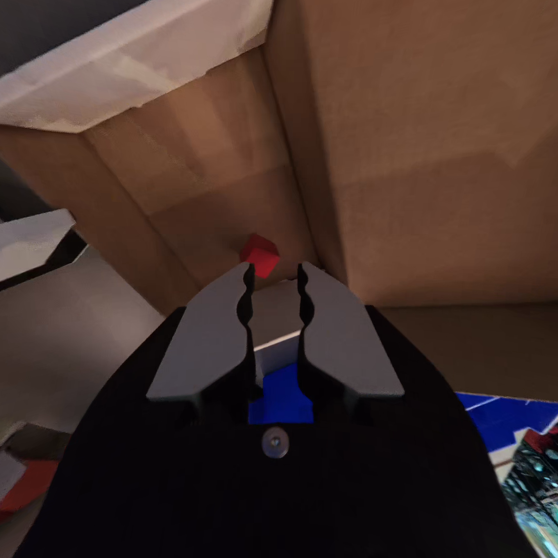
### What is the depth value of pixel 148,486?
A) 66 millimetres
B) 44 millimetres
B) 44 millimetres

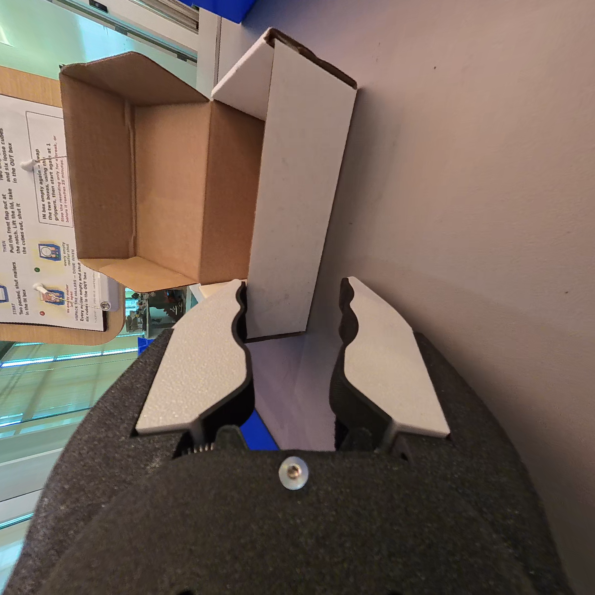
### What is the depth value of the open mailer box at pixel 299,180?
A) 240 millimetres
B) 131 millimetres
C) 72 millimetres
B) 131 millimetres

